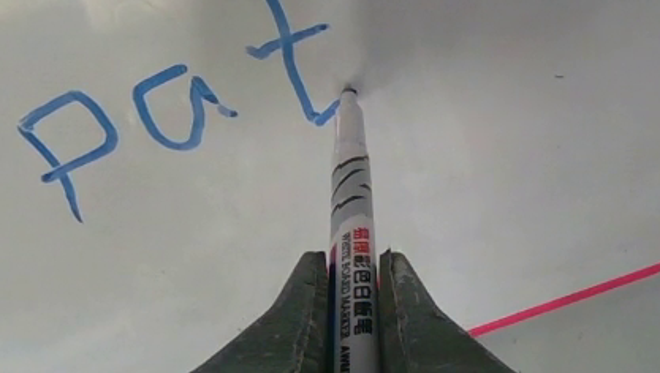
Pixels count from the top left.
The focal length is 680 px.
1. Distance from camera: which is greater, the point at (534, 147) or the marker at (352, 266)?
The point at (534, 147)
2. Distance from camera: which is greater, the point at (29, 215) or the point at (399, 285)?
The point at (29, 215)
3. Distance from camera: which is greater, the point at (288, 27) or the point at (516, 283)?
The point at (516, 283)
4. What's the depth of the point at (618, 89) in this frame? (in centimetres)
21.3 centimetres
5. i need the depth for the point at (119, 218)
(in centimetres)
21.9 centimetres
